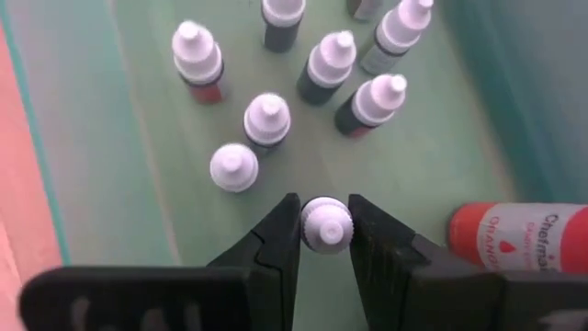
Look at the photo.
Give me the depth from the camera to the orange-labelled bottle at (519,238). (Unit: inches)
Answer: ~4.5 inches
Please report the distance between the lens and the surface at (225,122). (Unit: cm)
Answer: ~13.9 centimeters
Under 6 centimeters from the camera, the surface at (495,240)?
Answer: no
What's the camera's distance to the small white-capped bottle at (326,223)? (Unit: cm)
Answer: ~8.5 centimeters
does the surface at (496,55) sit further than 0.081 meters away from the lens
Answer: yes
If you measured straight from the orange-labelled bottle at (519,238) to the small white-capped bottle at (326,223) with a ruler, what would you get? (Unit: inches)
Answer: ~3.4 inches
